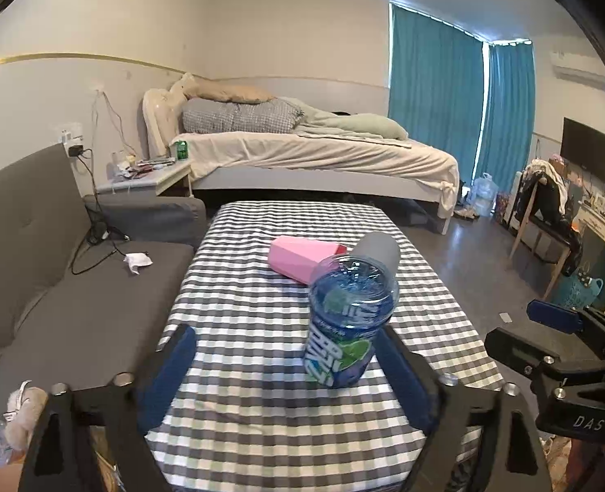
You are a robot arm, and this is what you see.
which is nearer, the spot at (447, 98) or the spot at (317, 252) The spot at (317, 252) sits closer.
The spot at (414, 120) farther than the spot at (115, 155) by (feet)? Estimated 5.7 ft.
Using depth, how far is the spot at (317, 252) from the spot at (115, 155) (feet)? roughly 4.0 ft
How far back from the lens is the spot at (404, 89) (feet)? I'd estimate 8.2 ft.
